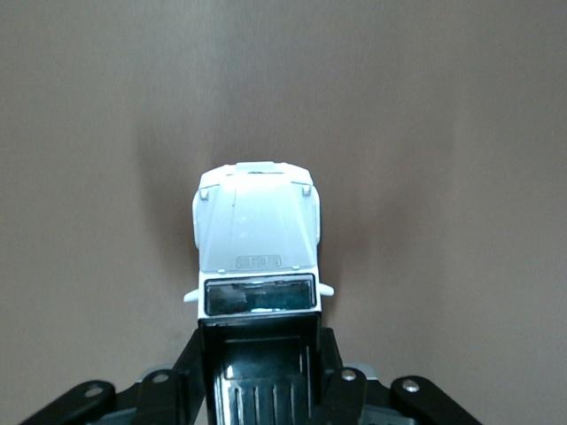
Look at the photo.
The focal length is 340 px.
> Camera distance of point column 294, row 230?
5 in.
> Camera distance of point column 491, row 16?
6 in.
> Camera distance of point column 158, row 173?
6 in.
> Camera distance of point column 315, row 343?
5 in.
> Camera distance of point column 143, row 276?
6 in.
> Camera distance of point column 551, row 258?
7 in.
